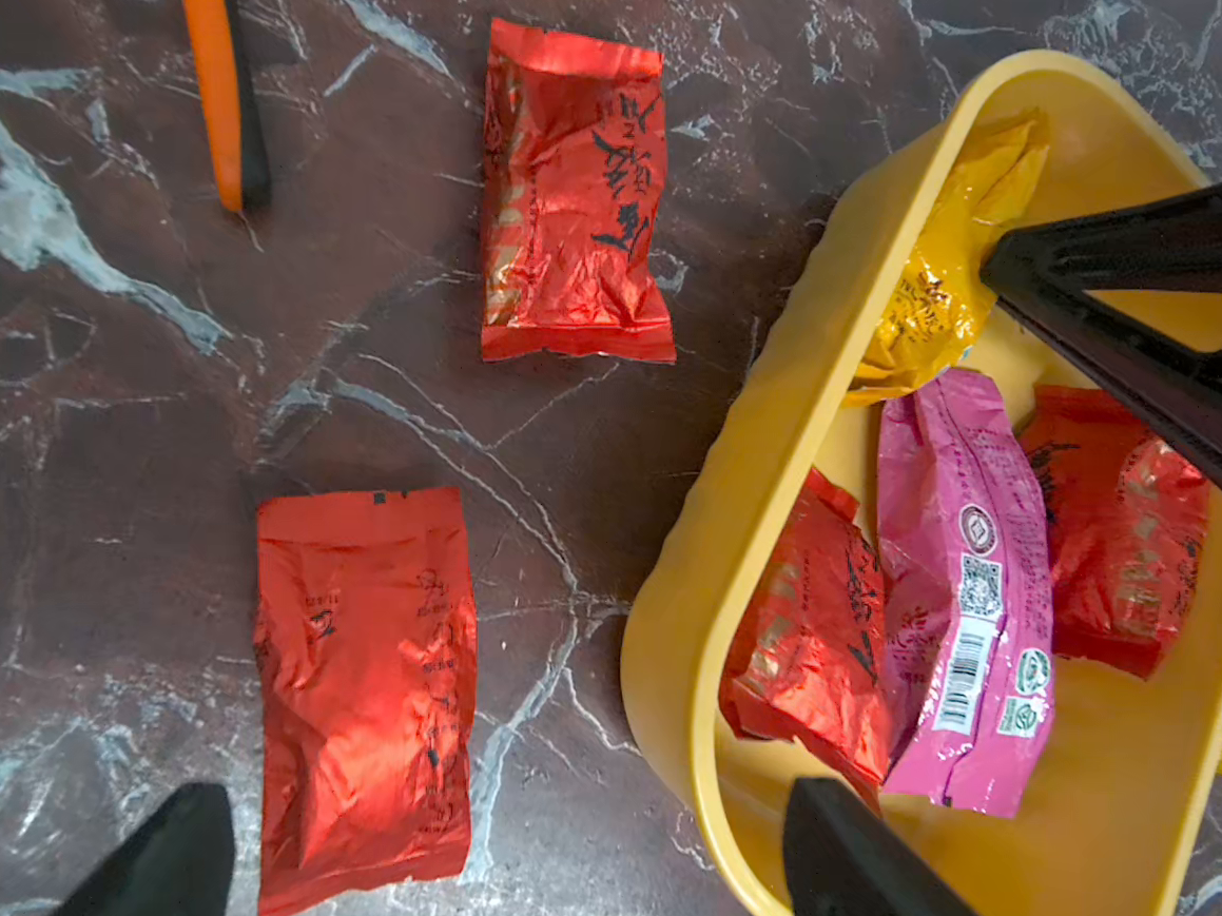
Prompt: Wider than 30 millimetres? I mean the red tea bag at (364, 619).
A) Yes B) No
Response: A

